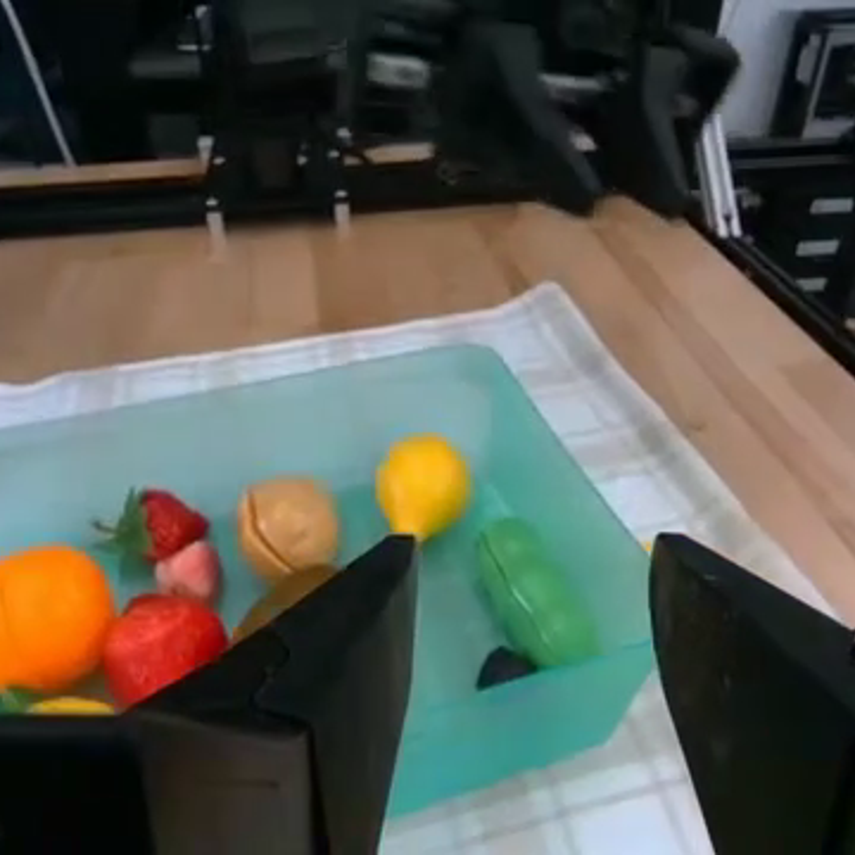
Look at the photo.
Operator: Estimate the distance from the fingertips to the lemon at (421,473). Measure in cm. Digits only.
Robot: 23.4
